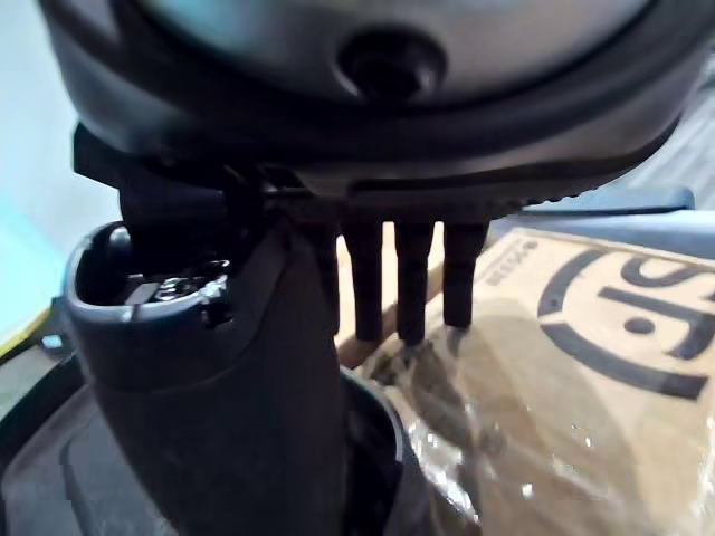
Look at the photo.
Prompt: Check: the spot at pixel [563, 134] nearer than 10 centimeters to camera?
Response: Yep.

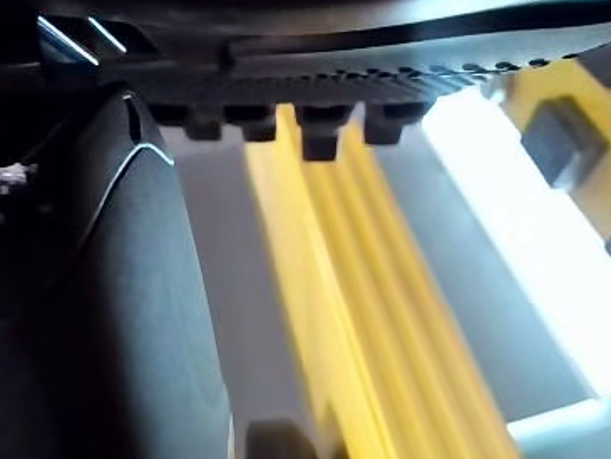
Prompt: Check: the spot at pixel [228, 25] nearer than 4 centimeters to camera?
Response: Nope.

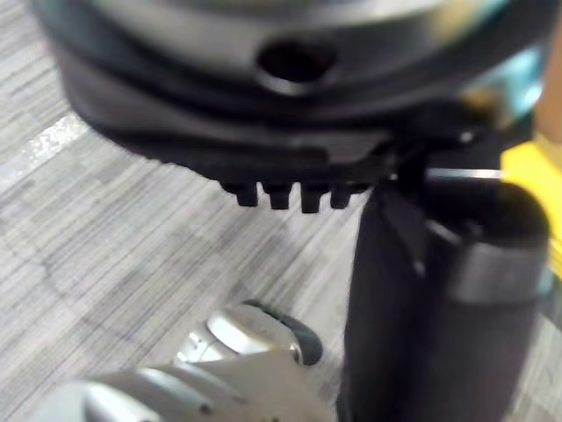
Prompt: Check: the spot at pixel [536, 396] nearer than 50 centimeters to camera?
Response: Nope.

